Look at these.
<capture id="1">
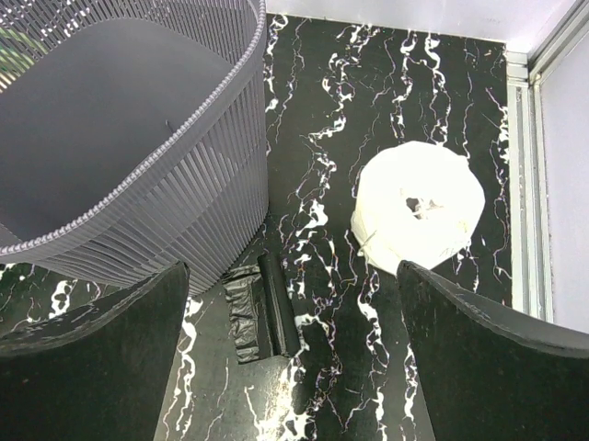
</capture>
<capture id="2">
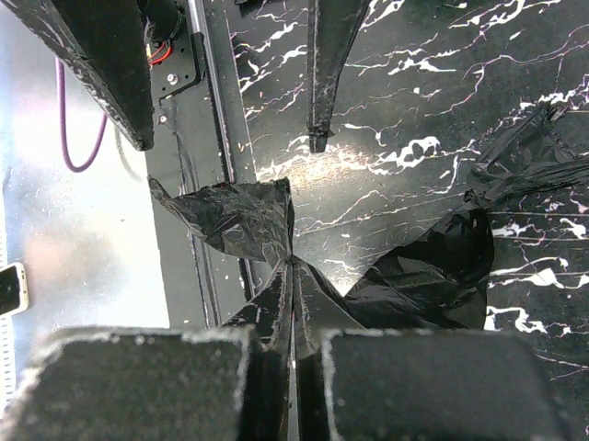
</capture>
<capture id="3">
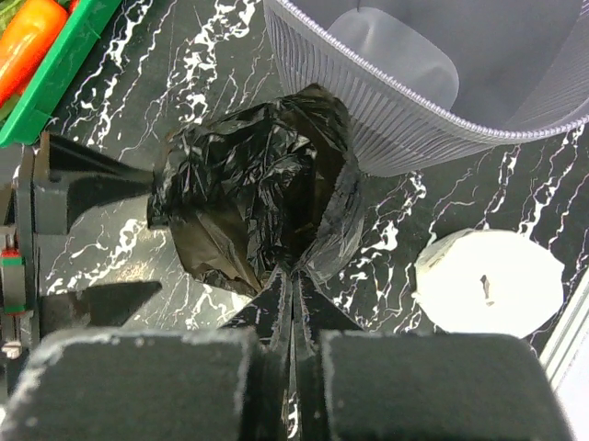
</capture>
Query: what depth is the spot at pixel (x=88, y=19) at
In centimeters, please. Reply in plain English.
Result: The spot at pixel (x=88, y=19) sits about 44.3 cm away.
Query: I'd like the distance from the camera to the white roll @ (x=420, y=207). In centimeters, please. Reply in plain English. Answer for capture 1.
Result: It's roughly 40.4 cm from the lens.
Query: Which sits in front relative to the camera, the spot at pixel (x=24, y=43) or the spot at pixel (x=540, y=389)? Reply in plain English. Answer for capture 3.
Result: The spot at pixel (x=540, y=389) is closer to the camera.
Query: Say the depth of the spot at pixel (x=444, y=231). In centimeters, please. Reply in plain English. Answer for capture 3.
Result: Estimated at 48.6 cm.
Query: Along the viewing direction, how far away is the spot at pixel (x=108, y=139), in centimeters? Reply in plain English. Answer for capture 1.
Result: Maybe 43.0 cm.
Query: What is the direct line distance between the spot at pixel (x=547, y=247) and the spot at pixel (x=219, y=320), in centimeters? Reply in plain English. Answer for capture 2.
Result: Around 35.0 cm.
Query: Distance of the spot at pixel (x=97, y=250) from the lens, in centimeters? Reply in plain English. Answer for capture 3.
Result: Its depth is about 48.2 cm.
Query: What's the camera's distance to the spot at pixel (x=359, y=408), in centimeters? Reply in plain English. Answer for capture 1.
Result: About 41.1 cm.
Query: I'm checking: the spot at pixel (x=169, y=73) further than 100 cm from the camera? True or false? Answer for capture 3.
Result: False
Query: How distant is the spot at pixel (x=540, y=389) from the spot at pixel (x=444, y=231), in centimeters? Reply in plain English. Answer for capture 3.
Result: Best guess: 48.8 cm.
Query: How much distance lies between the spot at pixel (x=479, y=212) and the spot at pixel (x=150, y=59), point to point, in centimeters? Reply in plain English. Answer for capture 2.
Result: Around 46.5 cm.
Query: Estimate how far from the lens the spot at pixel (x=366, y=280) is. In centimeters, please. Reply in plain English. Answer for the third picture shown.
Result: Approximately 48.4 cm.
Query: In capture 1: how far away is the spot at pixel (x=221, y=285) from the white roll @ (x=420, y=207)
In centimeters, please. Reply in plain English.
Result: I'd say 26.1 cm.
